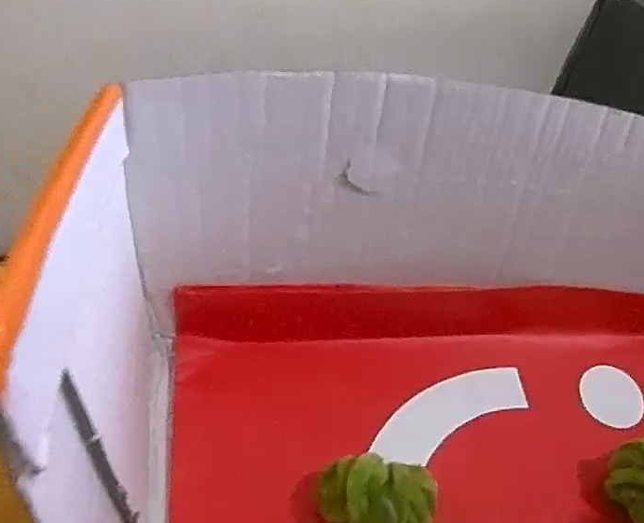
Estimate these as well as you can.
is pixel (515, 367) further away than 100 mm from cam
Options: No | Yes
Yes
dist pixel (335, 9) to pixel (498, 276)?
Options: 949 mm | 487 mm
949 mm
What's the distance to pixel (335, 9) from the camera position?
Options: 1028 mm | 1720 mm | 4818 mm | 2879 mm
1028 mm
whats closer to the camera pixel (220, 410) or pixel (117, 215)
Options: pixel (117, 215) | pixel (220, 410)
pixel (117, 215)
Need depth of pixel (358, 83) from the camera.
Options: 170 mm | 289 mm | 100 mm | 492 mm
170 mm
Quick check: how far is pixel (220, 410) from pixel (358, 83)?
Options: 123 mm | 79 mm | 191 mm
123 mm
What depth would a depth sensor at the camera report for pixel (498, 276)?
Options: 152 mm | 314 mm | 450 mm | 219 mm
219 mm
